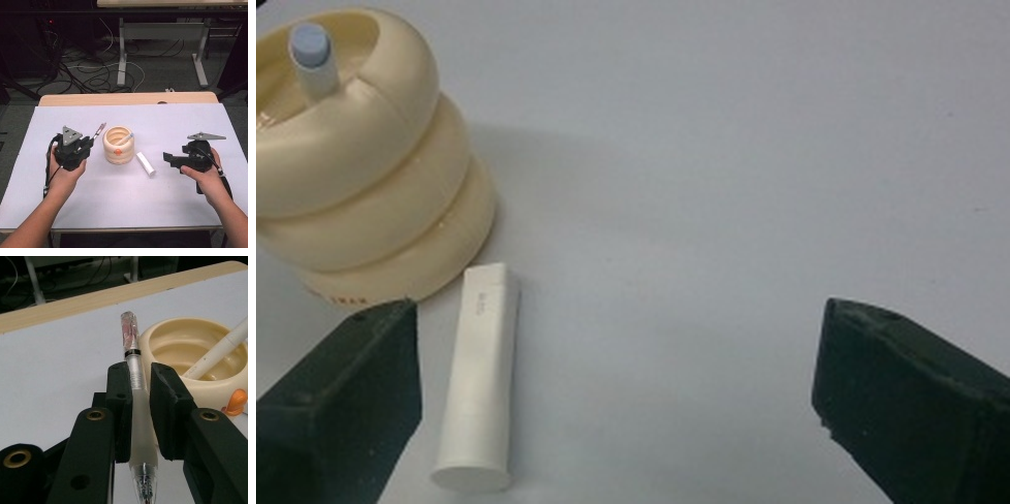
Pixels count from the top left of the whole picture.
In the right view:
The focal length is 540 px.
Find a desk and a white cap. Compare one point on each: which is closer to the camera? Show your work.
Desk: at (787, 150), depth ≈ 24.5 cm
White cap: at (480, 373), depth ≈ 19.3 cm
Depths: 19.3 < 24.5
Answer: white cap
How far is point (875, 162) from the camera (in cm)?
22.9
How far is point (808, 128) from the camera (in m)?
0.249
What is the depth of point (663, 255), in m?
0.230
